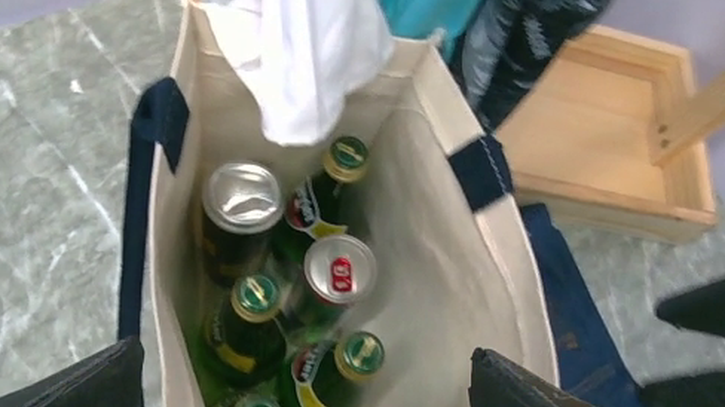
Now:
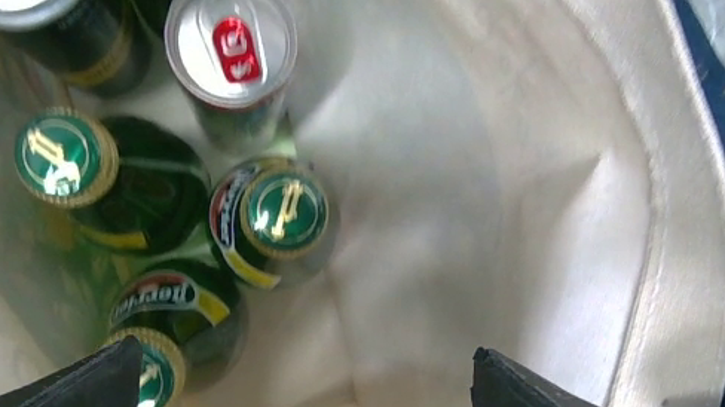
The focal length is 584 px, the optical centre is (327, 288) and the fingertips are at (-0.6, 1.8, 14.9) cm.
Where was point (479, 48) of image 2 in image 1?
[453, 295]
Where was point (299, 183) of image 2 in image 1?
[373, 339]
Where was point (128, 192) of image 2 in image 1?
[263, 330]
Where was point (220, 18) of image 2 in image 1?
[338, 256]
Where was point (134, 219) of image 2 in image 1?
[254, 349]
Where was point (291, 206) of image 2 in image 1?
[368, 350]
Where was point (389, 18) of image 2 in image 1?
[411, 276]
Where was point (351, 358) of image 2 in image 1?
out of view
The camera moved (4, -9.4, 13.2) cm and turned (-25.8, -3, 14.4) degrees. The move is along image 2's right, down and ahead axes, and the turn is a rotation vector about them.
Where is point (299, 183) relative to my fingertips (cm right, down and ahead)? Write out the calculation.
Same point in image 1: (373, 339)
Lens distortion: small
With the camera's turn undone = (373, 339) rotated by (25.8, 3, -14.4) degrees = (385, 50)
Disparity in y = 50 - 183 = -133 px
Pixels from centre = 50 - 288 = -238 px
Depth = (focal length · move down - pixels from centre · move ahead) / disparity = (584 · (-9.4) - (-238) · 13.2) / (-133) = (-5489.6 - (-3141.6)) / (-133) = -2348 / (-133) = 17.7 cm
Right of the camera = (x - centre x) · depth / focal length = (299 - 327) · 17.7 / 584 = -0.8 cm
Down from the camera = (y - centre y) · depth / focal length = (183 - 288) · 17.7 / 584 = -3.2 cm
From the fingertips = (right, down, depth) - fingertips = (-0.8, -3.2, 17.7) - (-0.6, 1.8, 14.9) = (-0.2, -5.0, 2.8) cm
Would closing now pinch that exact spot? no
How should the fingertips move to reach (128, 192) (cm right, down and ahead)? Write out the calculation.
Same point in image 1: (263, 330)
Lens distortion: small
With the camera's turn undone = (263, 330) rotated by (25.8, 3, -14.4) degrees = (269, 71)
Disparity in x = 269 - 128 = 141 px
Pixels from centre = 269 - 327 = -58 px
Depth = (focal length · move right - pixels from centre · move ahead) / disparity = (584 · 4 - (-58) · 13.2) / 141 = (2336 - (-765.6)) / 141 = 3101.6 / 141 = 22.0 cm
Right of the camera = (x - centre x) · depth / focal length = (128 - 327) · 22.0 / 584 = -7.5 cm
Down from the camera = (y - centre y) · depth / focal length = (192 - 288) · 22.0 / 584 = -3.6 cm
From the fingertips = (right, down, depth) - fingertips = (-7.5, -3.6, 22.0) - (-0.6, 1.8, 14.9) = (-6.9, -5.4, 7.1) cm
Would closing now pinch that exact spot? no
